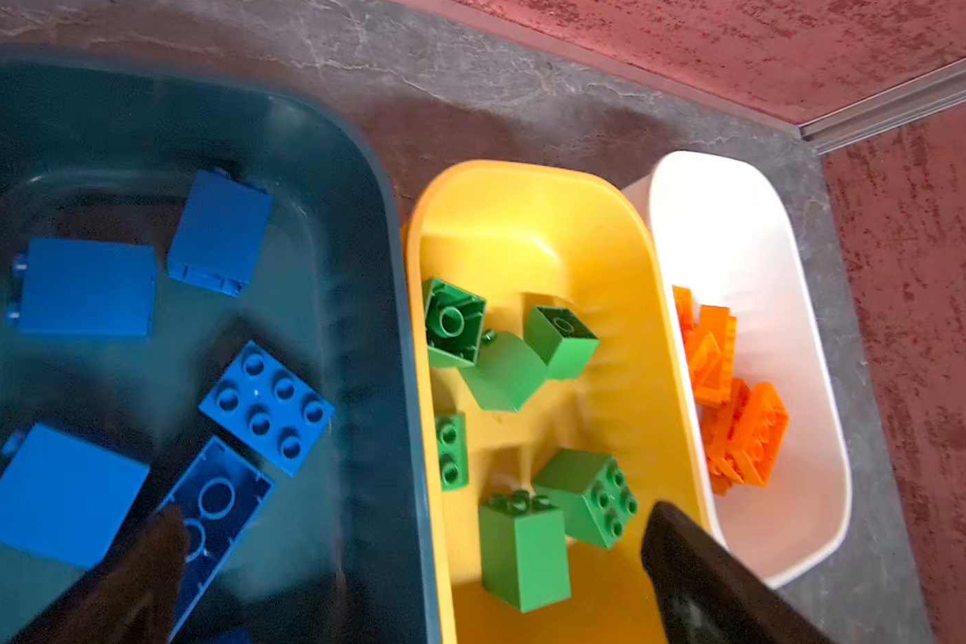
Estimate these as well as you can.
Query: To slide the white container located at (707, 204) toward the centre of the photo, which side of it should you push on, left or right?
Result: right
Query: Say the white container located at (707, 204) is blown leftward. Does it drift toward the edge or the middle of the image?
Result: the middle
